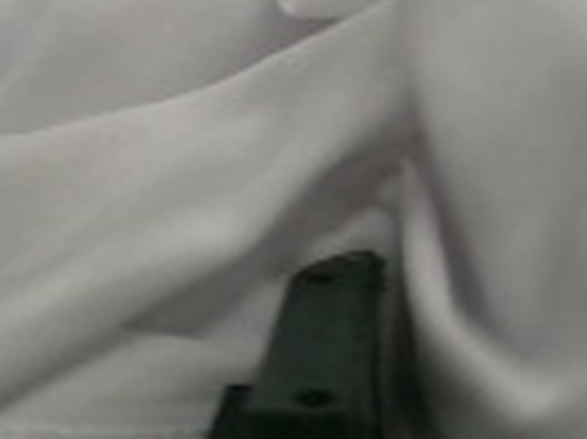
From the camera, how far is the cloth at (x=571, y=159)? Roughly is fine. Spell it out. -> eight centimetres
Where along the depth axis is point (x=239, y=51), counting from the camera? Roughly is fine. Spell it out. -> twelve centimetres
Next, the distance between the cloth at (x=571, y=159) and point (x=20, y=253). Roughly is fine. Spell it out. -> six centimetres
How far away from the viewer does point (x=87, y=338) sit? Roughly is fine. Spell it out. -> ten centimetres
depth of point (x=73, y=383)
Roughly is fine. Spell it out. -> eleven centimetres
What's the distance from my viewpoint to point (x=172, y=181)? Roughly is fine. Spell it out. -> ten centimetres
